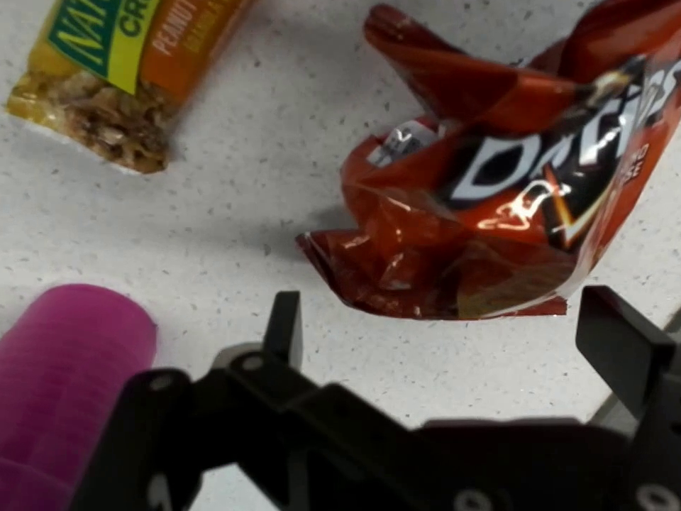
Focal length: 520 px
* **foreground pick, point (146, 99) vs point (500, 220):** point (500, 220)
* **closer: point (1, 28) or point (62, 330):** point (1, 28)
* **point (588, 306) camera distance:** 155 mm
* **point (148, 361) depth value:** 224 mm
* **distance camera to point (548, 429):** 97 mm
